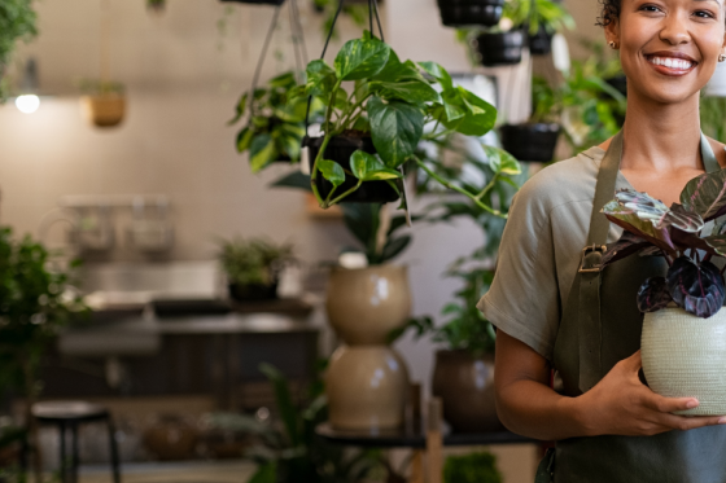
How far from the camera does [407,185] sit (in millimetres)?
4481

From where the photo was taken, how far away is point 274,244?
7.05m

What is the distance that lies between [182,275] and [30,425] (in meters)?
2.51

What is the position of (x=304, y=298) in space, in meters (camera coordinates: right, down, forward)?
(-0.33, 0.32, 6.57)

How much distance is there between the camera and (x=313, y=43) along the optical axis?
7.23 metres

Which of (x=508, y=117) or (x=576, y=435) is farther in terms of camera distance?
(x=508, y=117)

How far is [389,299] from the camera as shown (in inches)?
124

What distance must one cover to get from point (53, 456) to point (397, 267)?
136 inches

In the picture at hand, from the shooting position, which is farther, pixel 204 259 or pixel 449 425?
pixel 204 259

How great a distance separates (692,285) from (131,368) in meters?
5.39

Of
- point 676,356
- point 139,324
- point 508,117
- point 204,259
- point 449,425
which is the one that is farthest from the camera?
point 204,259

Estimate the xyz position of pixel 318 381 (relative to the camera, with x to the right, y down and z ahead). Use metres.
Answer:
(-0.17, 0.53, 4.40)

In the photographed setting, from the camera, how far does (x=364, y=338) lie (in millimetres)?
3154

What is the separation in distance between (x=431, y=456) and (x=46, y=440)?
3.78 meters

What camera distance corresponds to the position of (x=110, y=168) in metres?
7.38

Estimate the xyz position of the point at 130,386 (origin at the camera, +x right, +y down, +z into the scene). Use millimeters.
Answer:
(-1247, 780, 6322)

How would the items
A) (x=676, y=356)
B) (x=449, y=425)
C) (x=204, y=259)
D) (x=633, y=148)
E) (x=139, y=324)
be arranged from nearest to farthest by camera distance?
(x=676, y=356)
(x=633, y=148)
(x=449, y=425)
(x=139, y=324)
(x=204, y=259)

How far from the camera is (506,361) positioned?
4.89ft

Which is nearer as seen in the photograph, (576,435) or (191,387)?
(576,435)

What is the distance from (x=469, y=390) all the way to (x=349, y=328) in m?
0.38

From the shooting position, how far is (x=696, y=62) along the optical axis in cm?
137

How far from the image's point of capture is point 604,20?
4.87ft

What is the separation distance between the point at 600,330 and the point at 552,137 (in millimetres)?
1672
